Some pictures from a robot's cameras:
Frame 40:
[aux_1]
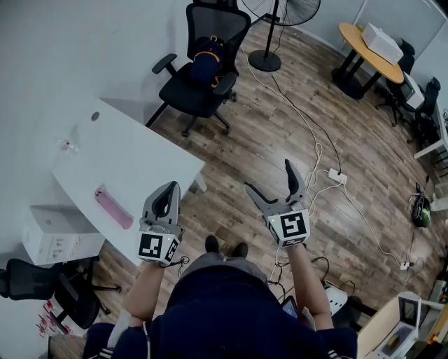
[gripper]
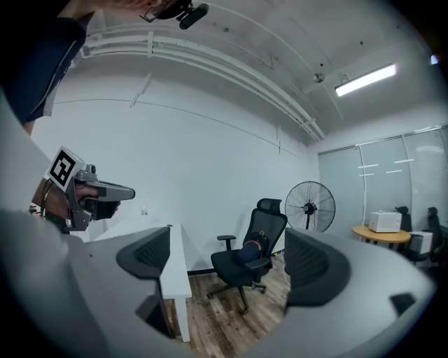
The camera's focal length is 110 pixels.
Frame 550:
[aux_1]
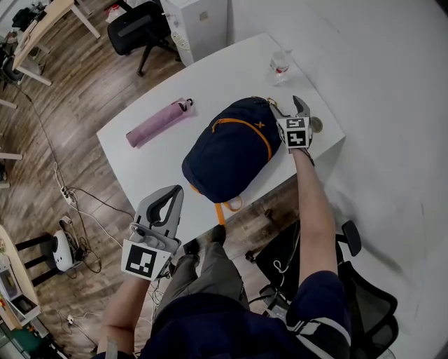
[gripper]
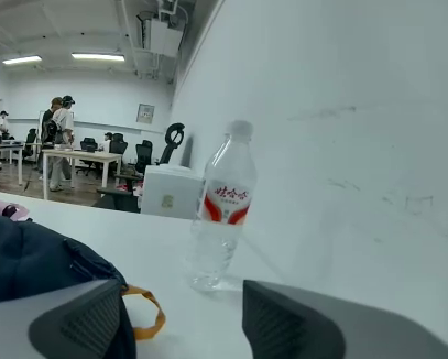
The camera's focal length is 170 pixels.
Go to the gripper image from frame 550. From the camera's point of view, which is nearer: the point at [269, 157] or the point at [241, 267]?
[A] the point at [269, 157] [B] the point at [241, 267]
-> B
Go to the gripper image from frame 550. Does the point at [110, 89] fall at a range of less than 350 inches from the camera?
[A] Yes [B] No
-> A
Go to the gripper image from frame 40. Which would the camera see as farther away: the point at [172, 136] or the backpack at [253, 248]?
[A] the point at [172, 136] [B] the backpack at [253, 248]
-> A
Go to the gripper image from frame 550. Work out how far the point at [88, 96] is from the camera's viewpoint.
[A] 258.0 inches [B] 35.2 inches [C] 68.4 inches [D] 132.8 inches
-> D
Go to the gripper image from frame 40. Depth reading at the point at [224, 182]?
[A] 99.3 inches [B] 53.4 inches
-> B
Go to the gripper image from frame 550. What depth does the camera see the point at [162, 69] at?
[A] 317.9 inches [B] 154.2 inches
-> B
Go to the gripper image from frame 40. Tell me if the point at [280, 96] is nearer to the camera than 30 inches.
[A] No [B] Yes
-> A
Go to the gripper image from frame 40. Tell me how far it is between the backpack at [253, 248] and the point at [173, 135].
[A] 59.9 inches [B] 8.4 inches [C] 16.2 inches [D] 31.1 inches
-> A
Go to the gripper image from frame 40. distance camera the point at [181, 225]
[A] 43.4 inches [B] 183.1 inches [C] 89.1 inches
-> A
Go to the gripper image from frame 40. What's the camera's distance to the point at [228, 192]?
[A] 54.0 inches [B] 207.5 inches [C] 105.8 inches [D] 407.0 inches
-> A
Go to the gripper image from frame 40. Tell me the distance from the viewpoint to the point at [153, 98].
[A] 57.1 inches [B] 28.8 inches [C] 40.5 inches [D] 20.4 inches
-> C
